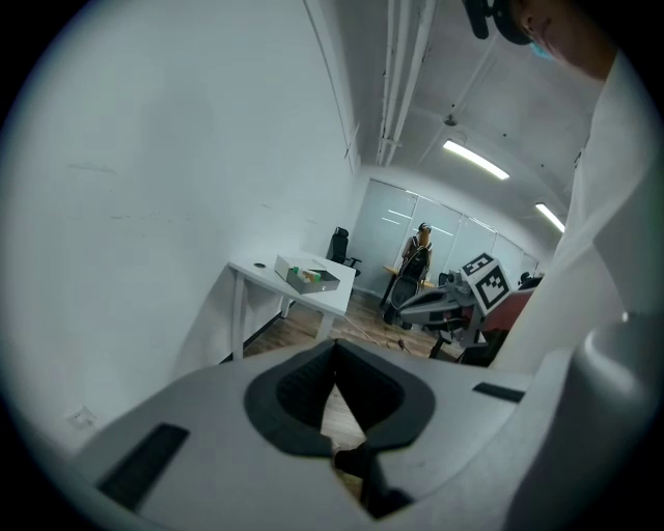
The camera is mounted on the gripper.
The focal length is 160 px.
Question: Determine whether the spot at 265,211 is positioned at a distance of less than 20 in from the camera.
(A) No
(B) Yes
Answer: A

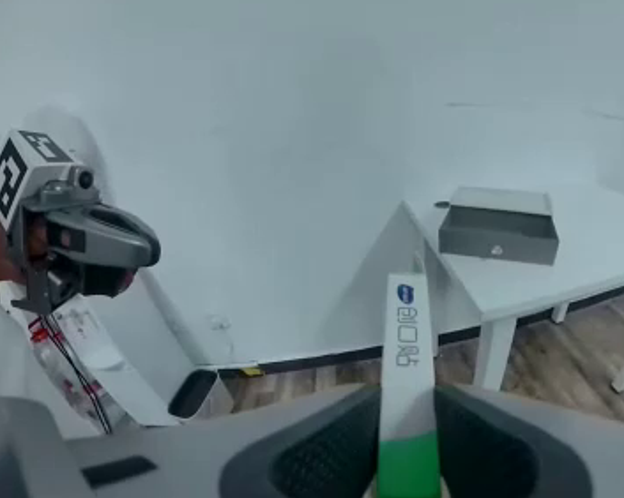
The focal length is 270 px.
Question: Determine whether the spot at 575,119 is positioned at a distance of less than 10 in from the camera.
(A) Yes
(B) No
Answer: B

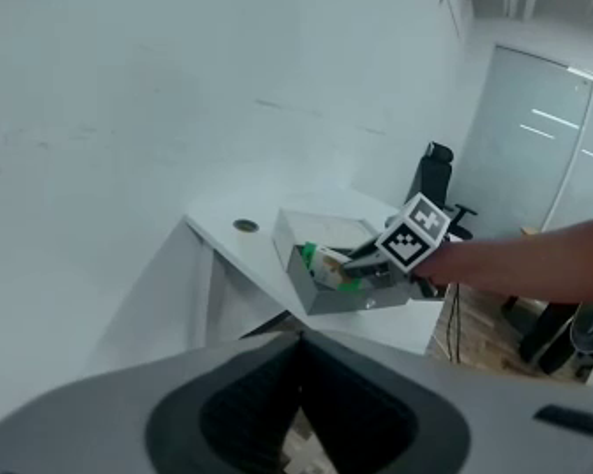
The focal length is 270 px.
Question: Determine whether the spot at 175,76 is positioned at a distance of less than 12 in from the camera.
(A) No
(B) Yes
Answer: A

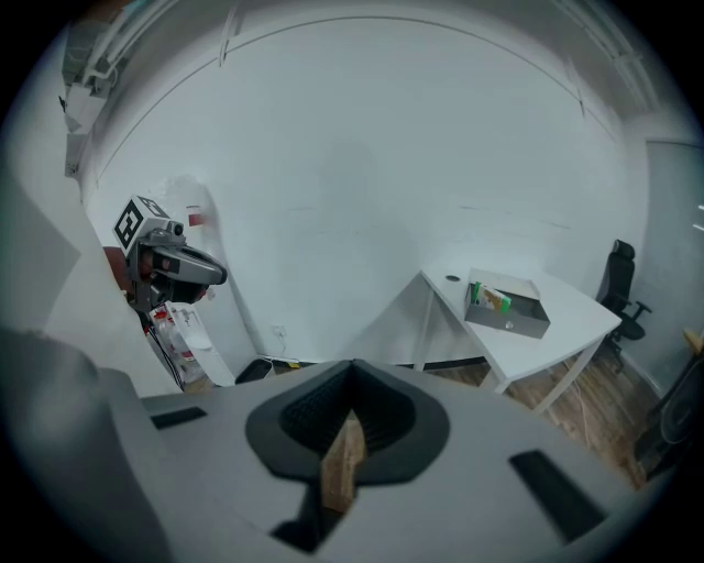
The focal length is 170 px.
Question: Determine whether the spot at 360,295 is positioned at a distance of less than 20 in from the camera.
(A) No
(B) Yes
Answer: A

